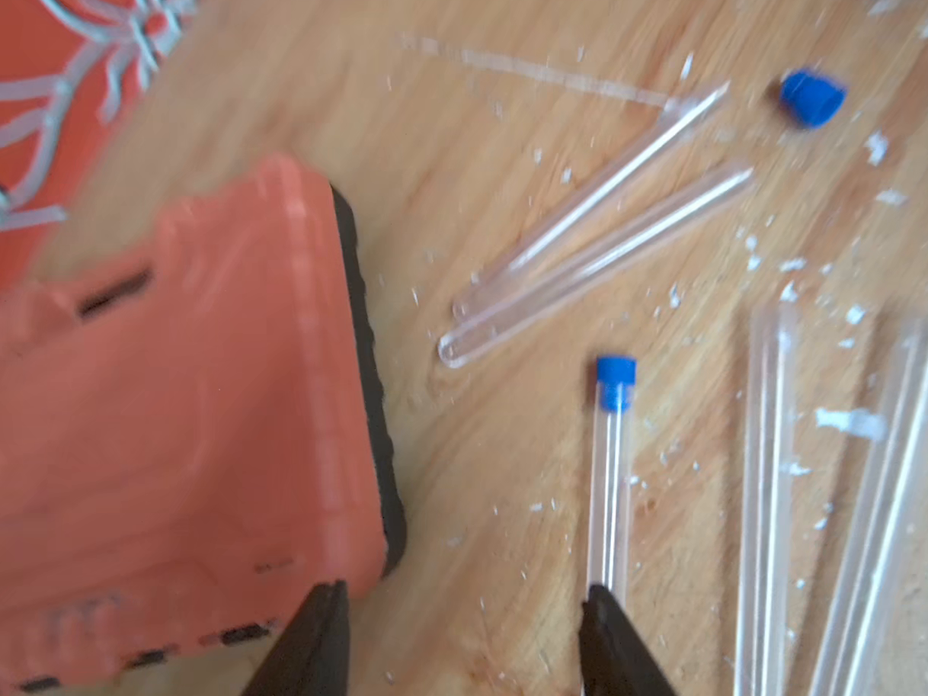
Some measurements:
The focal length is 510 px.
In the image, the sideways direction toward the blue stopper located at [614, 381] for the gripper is right.
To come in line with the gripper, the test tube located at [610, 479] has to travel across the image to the left.
